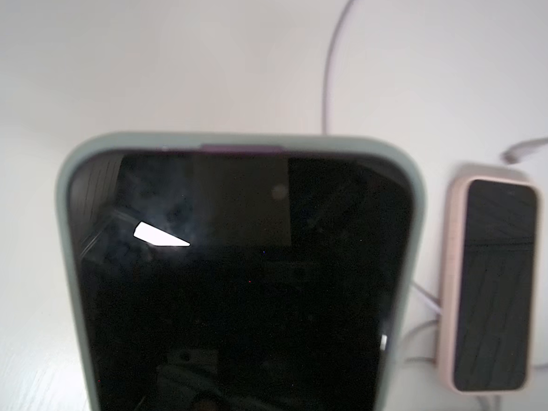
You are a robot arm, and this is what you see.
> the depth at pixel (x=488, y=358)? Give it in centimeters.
24.3 cm.
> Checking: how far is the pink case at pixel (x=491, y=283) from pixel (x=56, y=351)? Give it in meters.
0.302 m.
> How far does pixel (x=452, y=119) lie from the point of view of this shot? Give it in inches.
10.0 in.
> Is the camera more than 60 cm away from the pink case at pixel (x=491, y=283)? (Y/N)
N.
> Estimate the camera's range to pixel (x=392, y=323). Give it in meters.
0.076 m.
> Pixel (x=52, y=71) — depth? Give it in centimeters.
18.0 cm.
